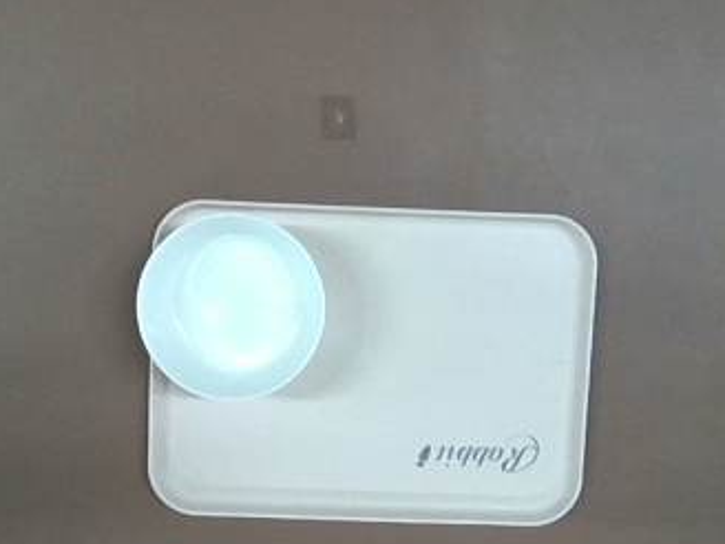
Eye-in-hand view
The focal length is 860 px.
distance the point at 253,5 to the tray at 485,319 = 27 centimetres
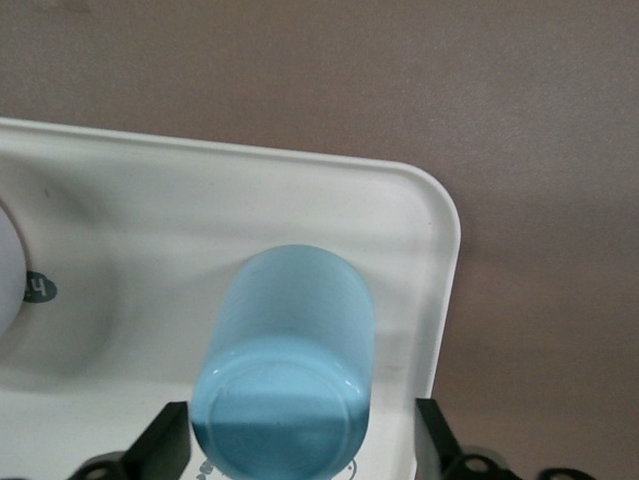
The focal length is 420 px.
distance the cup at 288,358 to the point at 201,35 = 14 centimetres
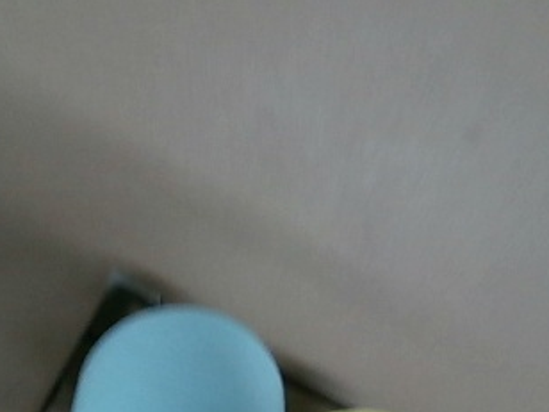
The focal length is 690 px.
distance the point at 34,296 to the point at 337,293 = 14 centimetres
